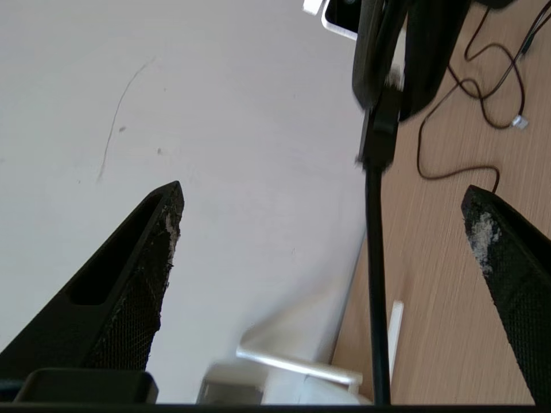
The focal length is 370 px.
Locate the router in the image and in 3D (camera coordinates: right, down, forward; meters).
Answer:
(298, 364), at (0.031, 0.199, 0.466)

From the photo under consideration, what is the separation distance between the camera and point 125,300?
0.08 meters

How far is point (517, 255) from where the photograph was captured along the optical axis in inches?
3.47

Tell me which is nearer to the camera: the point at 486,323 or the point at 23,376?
the point at 23,376

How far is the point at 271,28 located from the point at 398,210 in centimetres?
31.3

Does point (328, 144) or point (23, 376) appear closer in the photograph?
point (23, 376)

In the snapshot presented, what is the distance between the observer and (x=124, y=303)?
0.08 m

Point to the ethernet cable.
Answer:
[374, 258]

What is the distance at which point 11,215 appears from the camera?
1.296 feet

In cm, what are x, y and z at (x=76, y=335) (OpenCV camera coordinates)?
(-3.8, 2.5, 7.3)

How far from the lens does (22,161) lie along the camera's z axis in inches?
15.75

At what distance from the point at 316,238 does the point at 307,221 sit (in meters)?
0.03

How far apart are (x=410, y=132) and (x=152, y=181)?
377 millimetres

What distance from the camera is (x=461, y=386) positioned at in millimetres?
367

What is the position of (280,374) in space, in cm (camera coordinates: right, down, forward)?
(0.9, 22.9, 50.5)

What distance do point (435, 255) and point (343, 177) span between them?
18.2 cm

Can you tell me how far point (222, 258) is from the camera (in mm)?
481

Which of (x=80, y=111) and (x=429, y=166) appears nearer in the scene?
(x=80, y=111)

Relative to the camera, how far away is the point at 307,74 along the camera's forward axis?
545 mm
